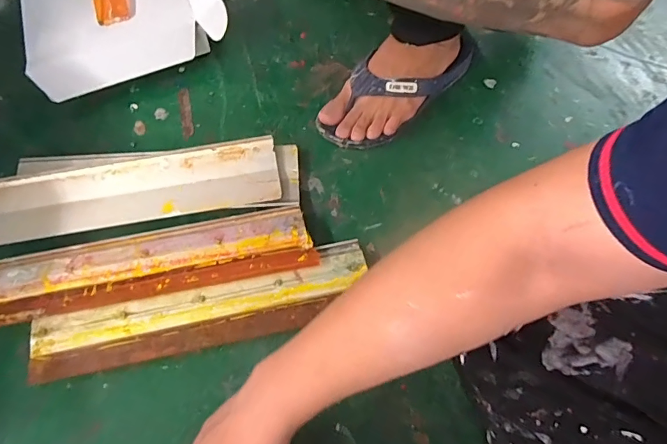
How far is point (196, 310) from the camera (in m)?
0.49
